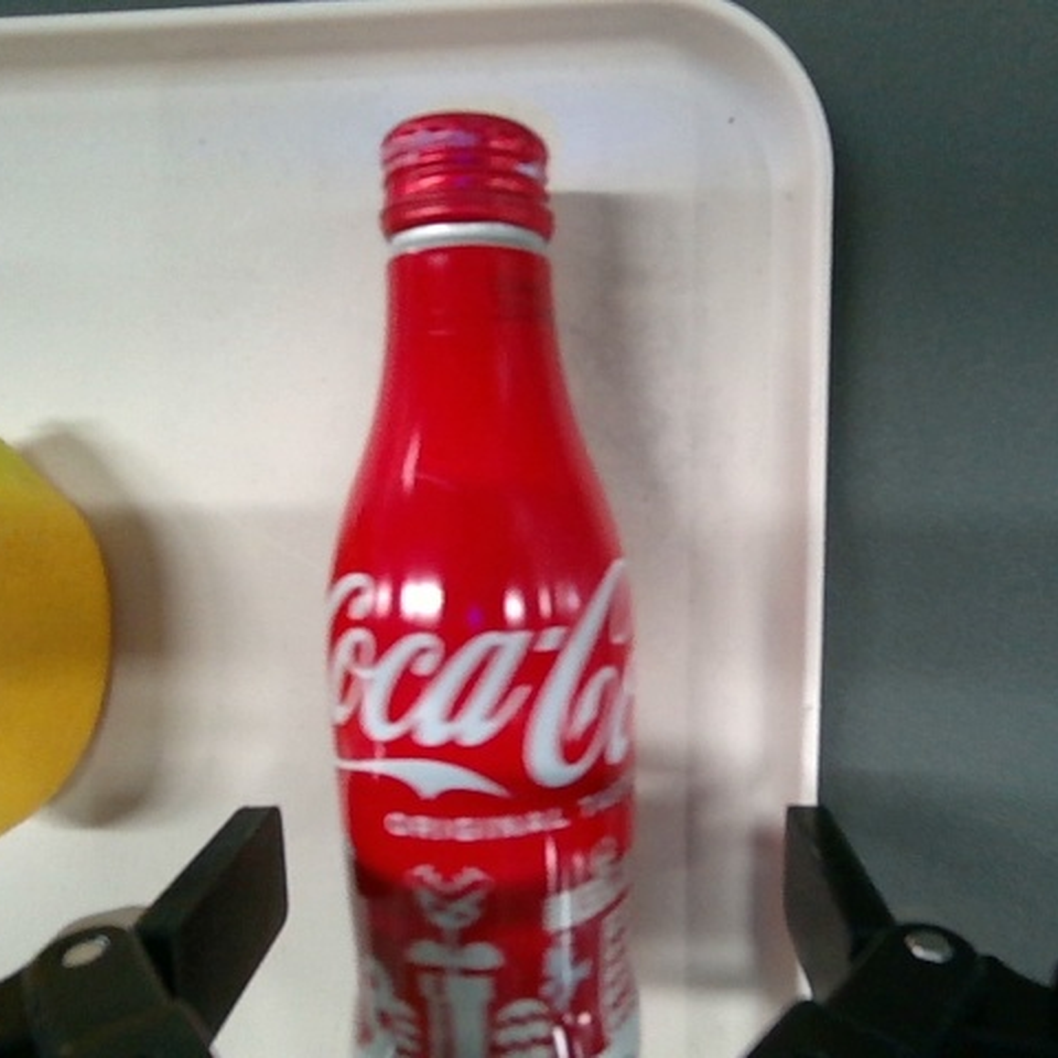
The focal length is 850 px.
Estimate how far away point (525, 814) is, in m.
0.13
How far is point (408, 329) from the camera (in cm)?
13.9
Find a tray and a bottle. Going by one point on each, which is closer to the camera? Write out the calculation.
Tray: pixel (124, 243), depth ≈ 18.4 cm
Bottle: pixel (477, 585), depth ≈ 12.8 cm
Depths: 12.8 < 18.4
Closer to the camera: bottle
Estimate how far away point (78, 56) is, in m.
0.18
